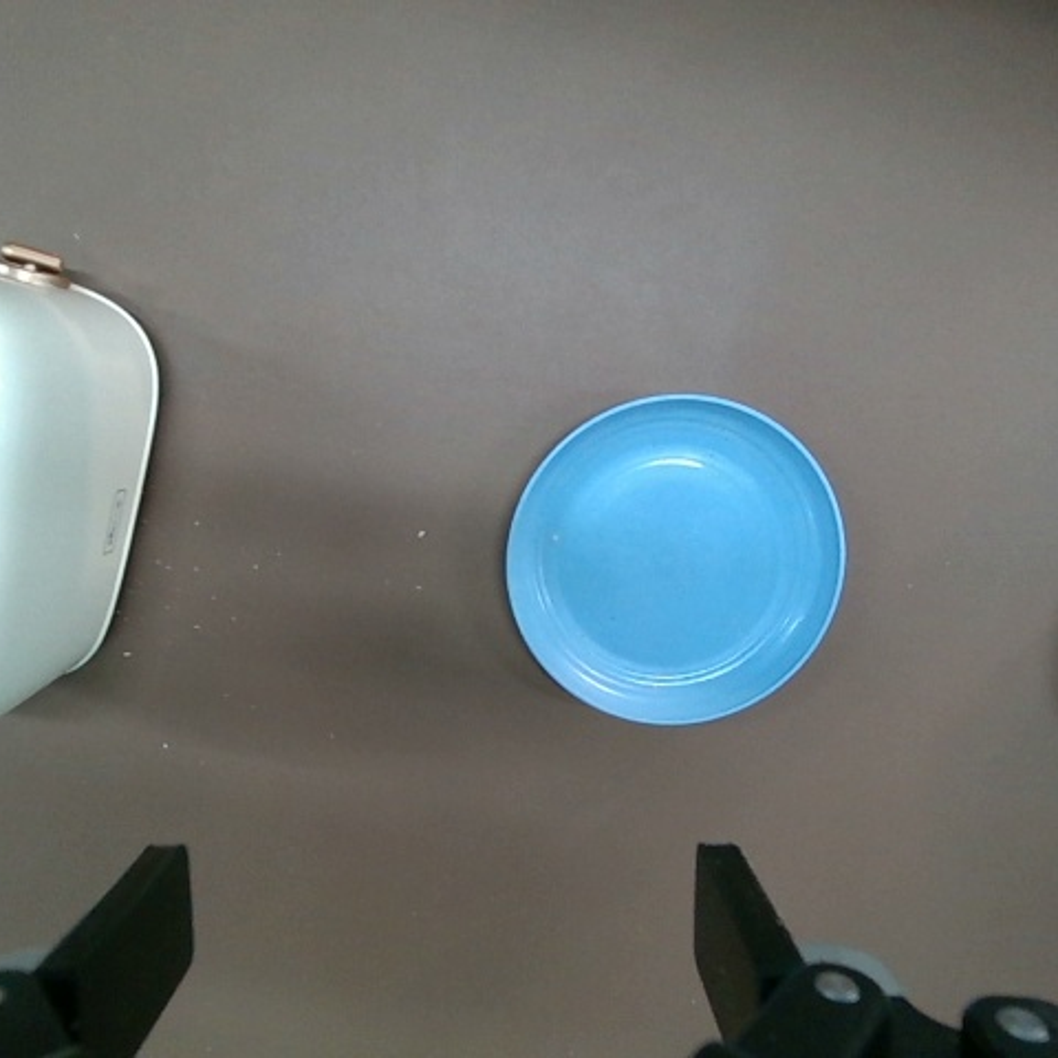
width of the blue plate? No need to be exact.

20 centimetres

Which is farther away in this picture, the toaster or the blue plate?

The blue plate

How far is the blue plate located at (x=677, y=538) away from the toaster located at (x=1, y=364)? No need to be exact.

36 centimetres

